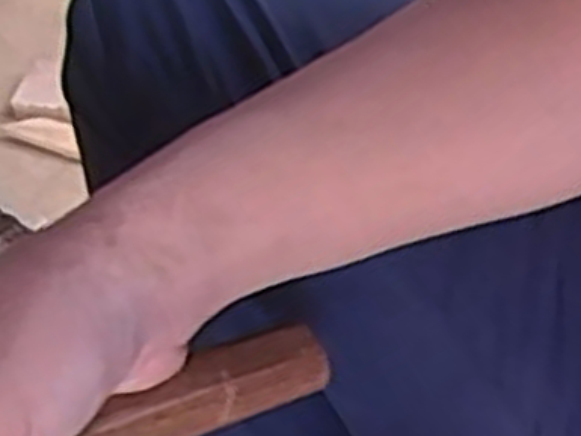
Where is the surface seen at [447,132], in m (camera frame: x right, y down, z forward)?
(0.044, -0.024, 0.324)

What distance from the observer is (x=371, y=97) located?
0.32 meters

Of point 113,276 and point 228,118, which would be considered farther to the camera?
point 228,118

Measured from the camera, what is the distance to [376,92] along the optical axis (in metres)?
0.32

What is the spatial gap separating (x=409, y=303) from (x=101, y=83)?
160 millimetres

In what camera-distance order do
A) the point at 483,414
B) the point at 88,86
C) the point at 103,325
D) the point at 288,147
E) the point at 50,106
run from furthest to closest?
the point at 50,106
the point at 88,86
the point at 483,414
the point at 288,147
the point at 103,325

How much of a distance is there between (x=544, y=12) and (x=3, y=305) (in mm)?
174

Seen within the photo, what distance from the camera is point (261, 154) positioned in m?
0.31

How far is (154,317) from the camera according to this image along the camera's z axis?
30.0cm

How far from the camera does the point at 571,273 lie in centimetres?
35.6

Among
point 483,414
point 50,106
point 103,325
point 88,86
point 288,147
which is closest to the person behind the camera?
point 103,325

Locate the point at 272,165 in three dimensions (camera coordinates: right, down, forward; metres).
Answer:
(-0.005, -0.014, 0.308)

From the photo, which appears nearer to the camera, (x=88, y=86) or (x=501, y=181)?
(x=501, y=181)

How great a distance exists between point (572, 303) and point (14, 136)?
57.3 cm

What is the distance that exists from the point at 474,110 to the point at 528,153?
0.02m

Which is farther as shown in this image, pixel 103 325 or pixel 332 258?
pixel 332 258

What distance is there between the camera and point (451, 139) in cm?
32.5

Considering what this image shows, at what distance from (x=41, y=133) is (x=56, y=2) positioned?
0.638ft

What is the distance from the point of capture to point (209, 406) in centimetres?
32.8

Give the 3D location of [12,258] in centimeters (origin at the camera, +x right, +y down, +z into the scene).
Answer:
(-7.2, 1.0, 28.4)

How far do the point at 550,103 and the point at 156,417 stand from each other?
14.5 cm

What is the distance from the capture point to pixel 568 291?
35.5cm

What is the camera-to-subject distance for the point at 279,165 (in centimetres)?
30.9
